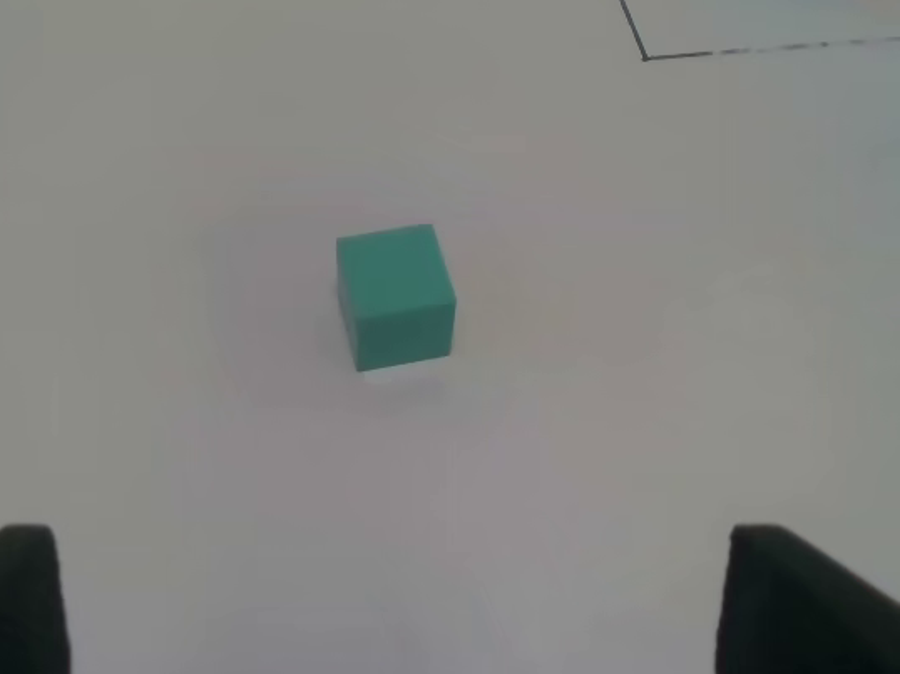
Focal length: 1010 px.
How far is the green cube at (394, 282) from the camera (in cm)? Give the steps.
Actual size ≈ 5.4 cm
Edge pixels: (385, 231), (409, 363)
Size in the image = √((409 - 385)² + (363 - 231)²) = 134 px
Depth = focal length × actual size / size in the image = 1010 × 5.4 / 134 = 40.7 cm
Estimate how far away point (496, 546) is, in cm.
36.4
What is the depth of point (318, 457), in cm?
38.3
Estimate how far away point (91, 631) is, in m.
0.341
